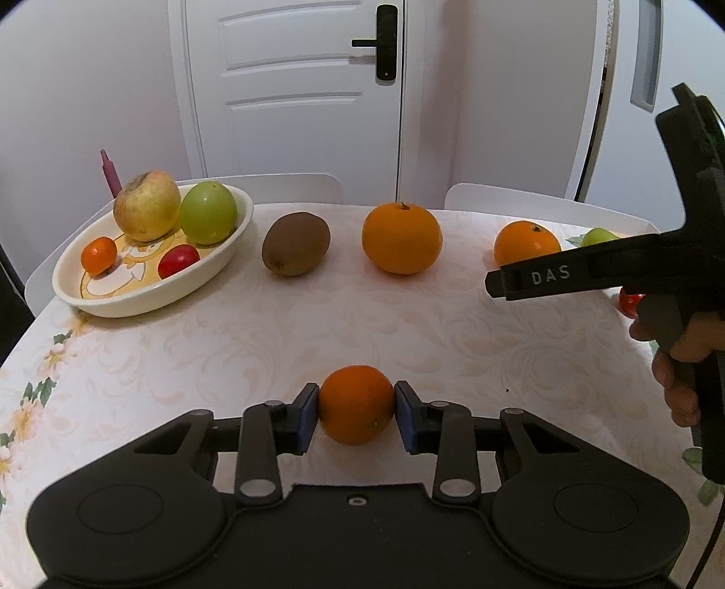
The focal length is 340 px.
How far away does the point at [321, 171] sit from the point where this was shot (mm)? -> The point at [321, 171] sits about 1180 millimetres away.
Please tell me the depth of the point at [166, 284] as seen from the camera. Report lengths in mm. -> Roughly 200 millimetres.
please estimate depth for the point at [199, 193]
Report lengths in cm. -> Somewhere near 25.6 centimetres.
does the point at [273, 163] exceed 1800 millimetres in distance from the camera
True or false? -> False.
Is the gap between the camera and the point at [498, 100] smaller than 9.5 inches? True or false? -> False.
